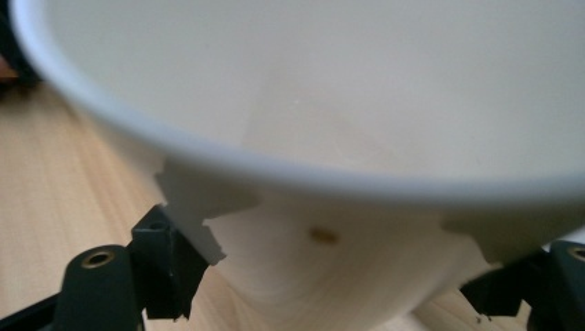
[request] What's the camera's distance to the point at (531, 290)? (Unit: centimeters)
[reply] About 7.1 cm from the camera.
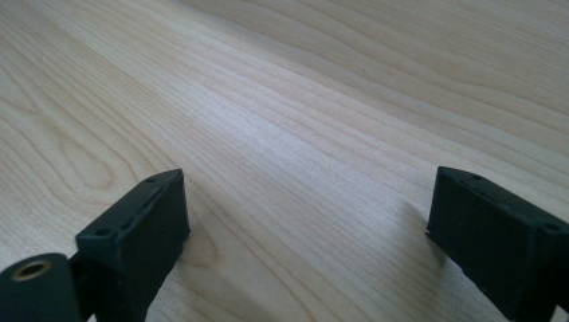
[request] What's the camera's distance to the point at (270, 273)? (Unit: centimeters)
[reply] About 9.2 cm from the camera.
